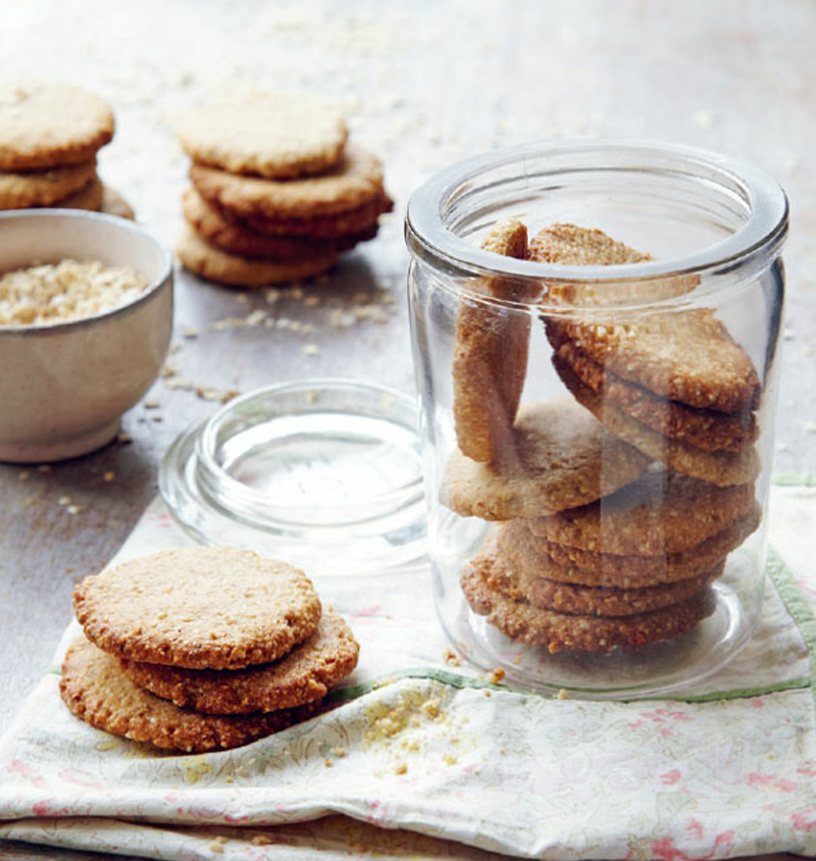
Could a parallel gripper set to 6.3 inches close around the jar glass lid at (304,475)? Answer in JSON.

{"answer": true}

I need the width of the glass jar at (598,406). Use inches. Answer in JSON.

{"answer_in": 3.9}

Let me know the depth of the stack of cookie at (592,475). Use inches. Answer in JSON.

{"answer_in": 21.5}

